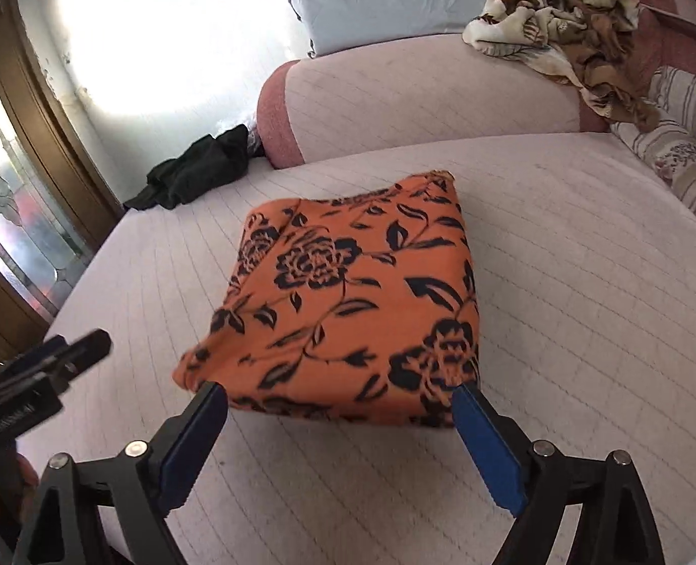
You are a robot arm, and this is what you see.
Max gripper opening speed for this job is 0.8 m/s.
Prompt: What is the Euclidean distance between the orange floral garment at 346,314 and the black garment at 200,168? (Unit: m)
Response: 0.596 metres

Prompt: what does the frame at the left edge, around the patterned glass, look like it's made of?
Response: It looks like brown wood.

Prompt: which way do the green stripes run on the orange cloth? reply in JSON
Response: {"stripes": false, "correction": "the orange cloth has a black floral print, not green stripes"}

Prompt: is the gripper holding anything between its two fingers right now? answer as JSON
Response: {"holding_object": false}

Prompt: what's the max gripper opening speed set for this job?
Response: It's set to 0.8 m/s.

